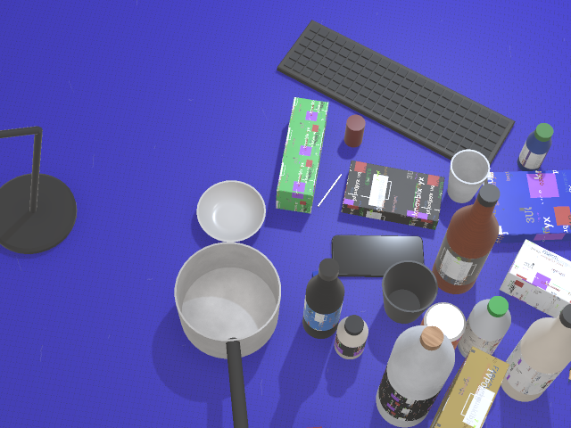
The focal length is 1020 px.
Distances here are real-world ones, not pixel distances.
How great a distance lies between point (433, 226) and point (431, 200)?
47 millimetres

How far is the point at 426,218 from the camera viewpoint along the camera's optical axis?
5.760 ft

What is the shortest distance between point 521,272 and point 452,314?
0.537ft

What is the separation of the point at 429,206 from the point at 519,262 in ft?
0.613

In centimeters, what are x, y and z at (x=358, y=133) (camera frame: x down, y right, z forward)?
(-14.3, 12.9, 181.1)

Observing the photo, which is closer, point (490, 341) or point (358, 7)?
point (490, 341)

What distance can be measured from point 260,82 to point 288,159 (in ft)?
0.724

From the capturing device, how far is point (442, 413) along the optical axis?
1418mm

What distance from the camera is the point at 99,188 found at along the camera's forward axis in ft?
5.923

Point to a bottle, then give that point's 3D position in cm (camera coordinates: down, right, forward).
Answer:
(415, 375), at (22.4, 18.0, 141.4)

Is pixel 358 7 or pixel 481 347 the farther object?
pixel 358 7

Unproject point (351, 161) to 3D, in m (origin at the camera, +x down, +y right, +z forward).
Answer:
(-0.092, 0.116, 1.802)

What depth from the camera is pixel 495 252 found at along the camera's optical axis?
5.802 feet

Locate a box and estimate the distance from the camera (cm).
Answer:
(393, 194), 177.5 cm

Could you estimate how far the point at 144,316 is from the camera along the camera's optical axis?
1701 mm

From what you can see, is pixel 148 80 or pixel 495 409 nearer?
pixel 495 409

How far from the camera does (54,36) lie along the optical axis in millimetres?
1948

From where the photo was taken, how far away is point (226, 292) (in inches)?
67.71

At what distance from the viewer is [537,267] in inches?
65.93
